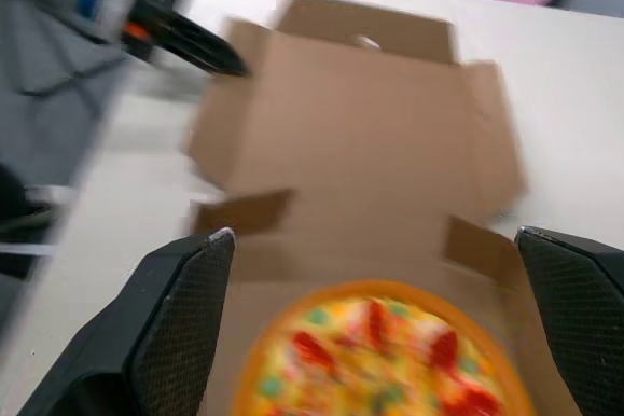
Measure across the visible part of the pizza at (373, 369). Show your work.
Physical span: about 15.7 cm
Opposite edges: (248, 369), (511, 369)
Span in the image = 511 - 248 = 263 px
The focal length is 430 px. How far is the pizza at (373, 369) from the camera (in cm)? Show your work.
Distance = focal length * physical span / span in the image = 430 * 15.7 / 263 = 25.7 cm
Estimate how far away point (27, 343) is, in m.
0.255
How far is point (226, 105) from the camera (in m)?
0.384
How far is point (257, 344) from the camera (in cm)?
28.0
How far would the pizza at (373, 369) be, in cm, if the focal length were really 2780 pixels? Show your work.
Distance = focal length * physical span / span in the image = 2780 * 15.7 / 263 = 166.0 cm
